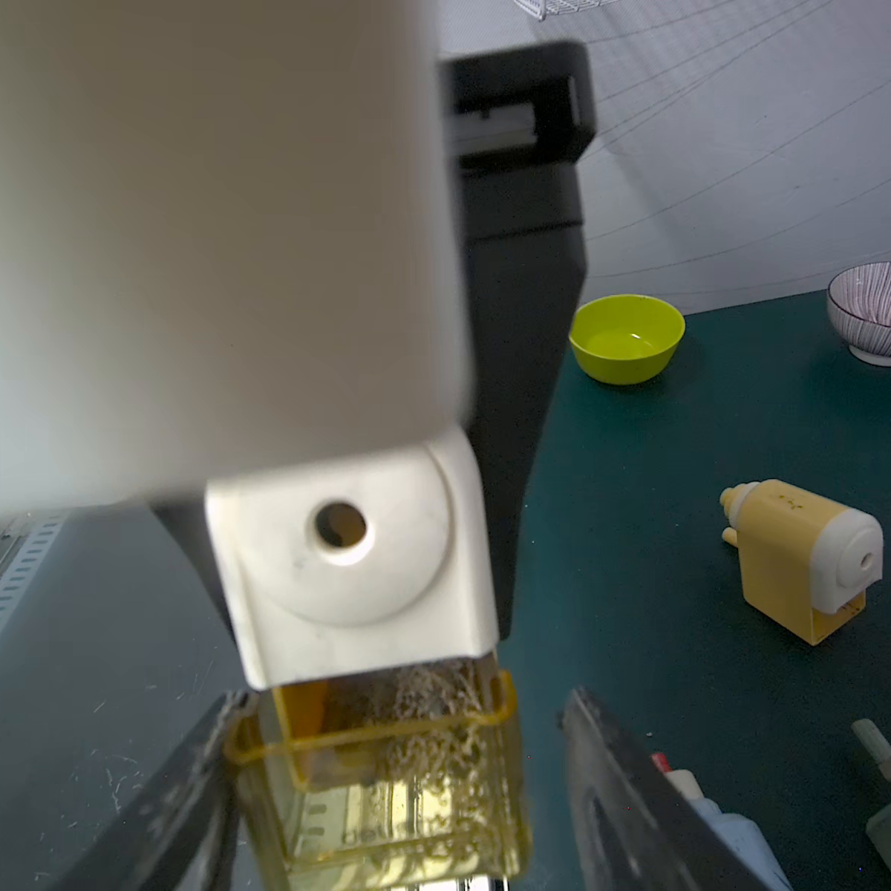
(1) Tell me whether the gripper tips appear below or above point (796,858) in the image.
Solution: above
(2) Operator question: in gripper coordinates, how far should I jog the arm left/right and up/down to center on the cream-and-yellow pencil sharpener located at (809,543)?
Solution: right 23.7 cm and down 9.7 cm
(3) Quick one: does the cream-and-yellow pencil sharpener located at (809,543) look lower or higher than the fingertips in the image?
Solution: higher
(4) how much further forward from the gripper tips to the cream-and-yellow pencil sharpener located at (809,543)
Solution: 17.6 cm
